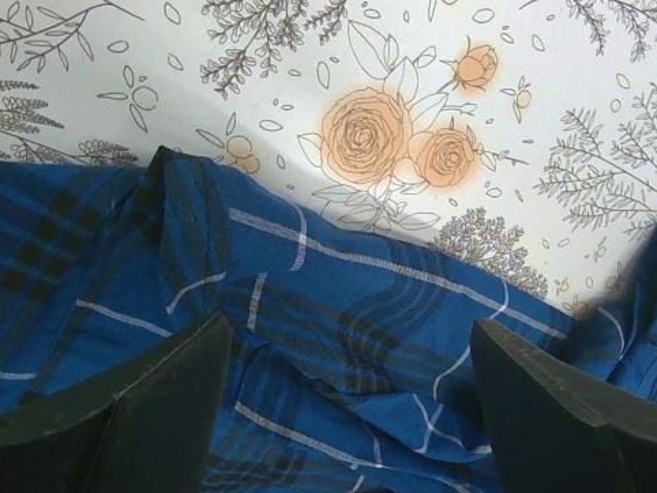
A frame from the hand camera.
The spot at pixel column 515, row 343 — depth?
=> approximately 11.7 cm
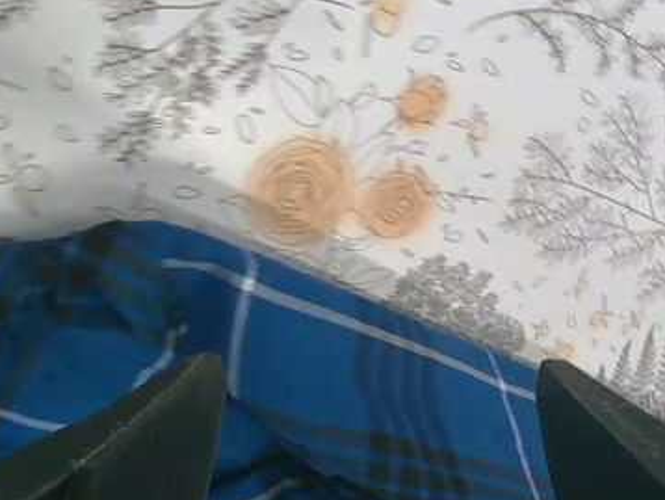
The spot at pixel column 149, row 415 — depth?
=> approximately 10.8 cm
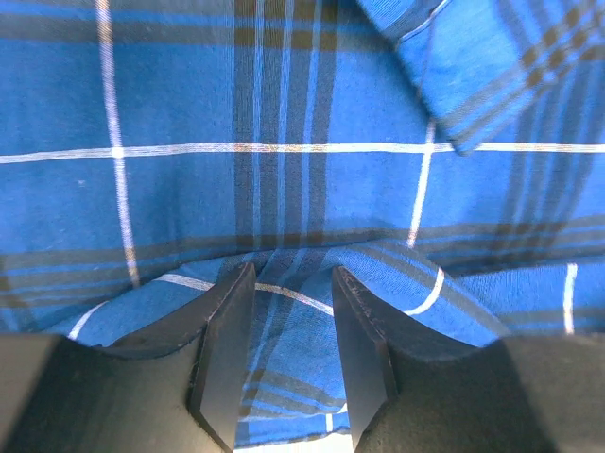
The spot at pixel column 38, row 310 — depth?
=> approximately 15.1 cm
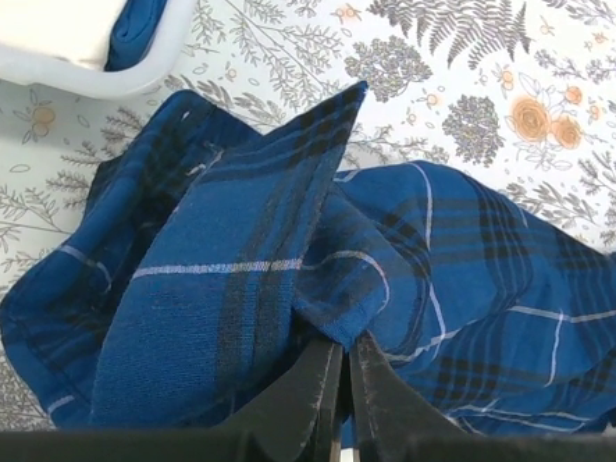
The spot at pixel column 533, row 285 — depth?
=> approximately 33.2 cm
